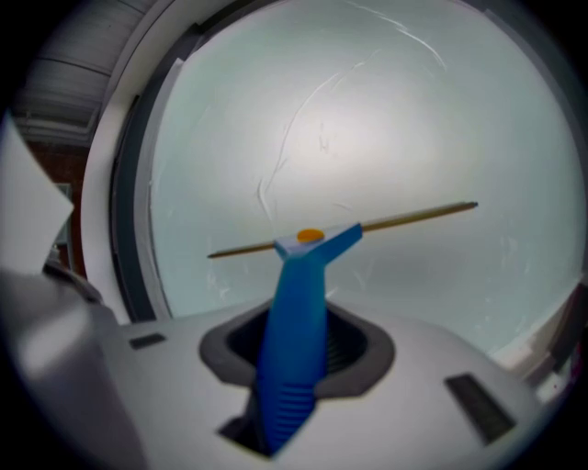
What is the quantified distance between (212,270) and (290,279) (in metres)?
0.20

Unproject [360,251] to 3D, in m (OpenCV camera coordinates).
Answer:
(0.068, 0.021, 0.140)

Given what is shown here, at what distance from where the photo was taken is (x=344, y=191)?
0.461ft

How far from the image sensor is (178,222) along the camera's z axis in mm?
253

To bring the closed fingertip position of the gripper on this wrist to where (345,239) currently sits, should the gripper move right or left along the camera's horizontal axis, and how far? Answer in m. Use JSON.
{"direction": "right", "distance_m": 0.049}

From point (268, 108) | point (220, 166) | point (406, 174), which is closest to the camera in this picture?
point (406, 174)

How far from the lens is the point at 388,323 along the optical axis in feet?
0.44

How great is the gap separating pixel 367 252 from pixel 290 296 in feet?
0.33

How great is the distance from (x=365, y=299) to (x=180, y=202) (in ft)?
1.24

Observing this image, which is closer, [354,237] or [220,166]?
[354,237]

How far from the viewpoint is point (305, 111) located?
0.475ft

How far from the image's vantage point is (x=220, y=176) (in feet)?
0.65

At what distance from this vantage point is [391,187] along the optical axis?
4.87 inches

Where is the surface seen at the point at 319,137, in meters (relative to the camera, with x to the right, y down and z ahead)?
(0.026, -0.112, 0.143)

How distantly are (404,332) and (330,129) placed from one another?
0.882 feet

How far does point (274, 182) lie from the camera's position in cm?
16.7

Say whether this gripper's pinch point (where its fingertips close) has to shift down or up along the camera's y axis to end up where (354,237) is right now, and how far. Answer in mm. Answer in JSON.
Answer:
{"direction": "up", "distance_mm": 48}

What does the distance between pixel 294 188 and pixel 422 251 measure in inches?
6.34

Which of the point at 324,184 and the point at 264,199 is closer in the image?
the point at 324,184

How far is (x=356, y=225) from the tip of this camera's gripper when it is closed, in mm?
88

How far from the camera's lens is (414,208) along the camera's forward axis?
0.12m

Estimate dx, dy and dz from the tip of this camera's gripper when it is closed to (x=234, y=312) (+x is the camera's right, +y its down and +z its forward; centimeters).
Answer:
(-10.4, 9.1, 10.7)

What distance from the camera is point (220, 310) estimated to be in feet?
0.75

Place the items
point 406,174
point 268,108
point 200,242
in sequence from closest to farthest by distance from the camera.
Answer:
point 406,174, point 268,108, point 200,242

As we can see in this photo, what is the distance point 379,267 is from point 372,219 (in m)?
0.05

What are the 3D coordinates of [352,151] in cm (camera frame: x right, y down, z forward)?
(6.1, -8.9, 13.3)

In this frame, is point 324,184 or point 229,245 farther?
point 229,245
